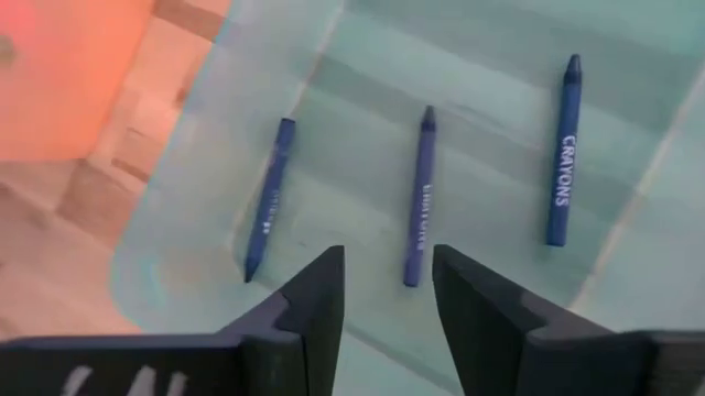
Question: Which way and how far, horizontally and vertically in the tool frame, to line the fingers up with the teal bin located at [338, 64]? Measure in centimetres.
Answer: Left by 2.2 cm / up by 5.6 cm

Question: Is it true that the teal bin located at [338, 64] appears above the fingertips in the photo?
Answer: Yes

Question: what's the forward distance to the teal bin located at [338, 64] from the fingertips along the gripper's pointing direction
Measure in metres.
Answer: 0.105 m

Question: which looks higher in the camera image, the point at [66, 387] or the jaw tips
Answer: The jaw tips

